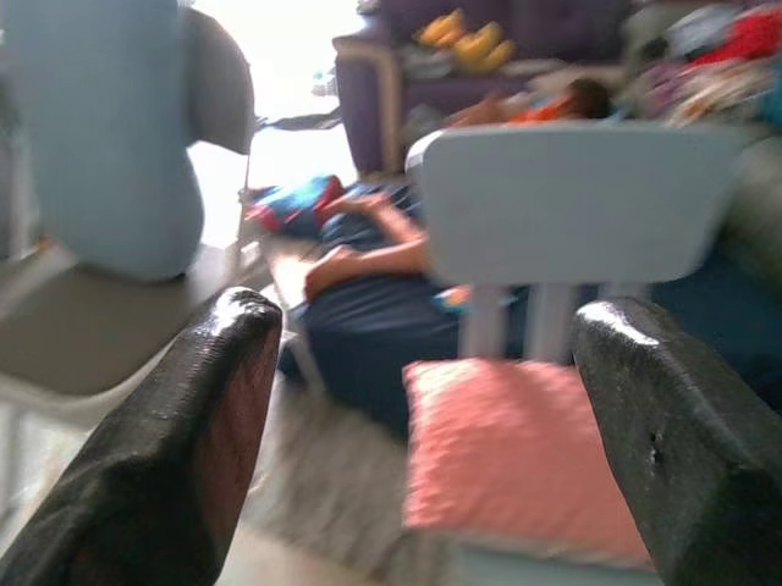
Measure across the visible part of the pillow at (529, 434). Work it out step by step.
Physical size: about 21.8 cm
Edges: (521, 551), (534, 362)
Size in pixels = sqrt((534 - 521)^2 + (551 - 362)^2) = 189 px
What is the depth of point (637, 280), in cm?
60.7
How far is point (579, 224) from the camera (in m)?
0.57
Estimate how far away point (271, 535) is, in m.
0.84
